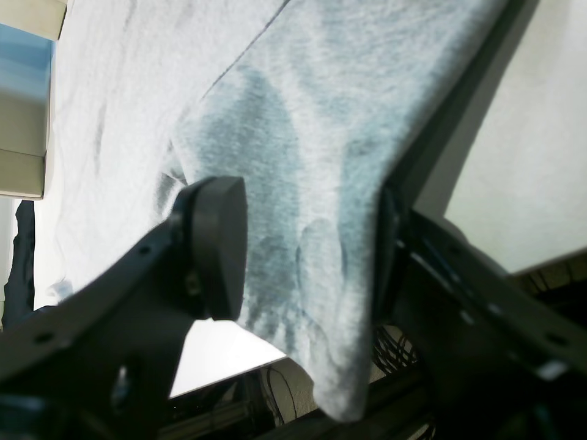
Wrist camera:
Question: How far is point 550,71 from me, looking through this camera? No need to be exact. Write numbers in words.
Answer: eight centimetres

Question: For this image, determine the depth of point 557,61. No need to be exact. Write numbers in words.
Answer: eight centimetres

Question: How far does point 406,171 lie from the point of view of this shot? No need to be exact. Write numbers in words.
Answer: nine centimetres

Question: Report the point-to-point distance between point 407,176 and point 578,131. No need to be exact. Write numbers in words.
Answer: four centimetres

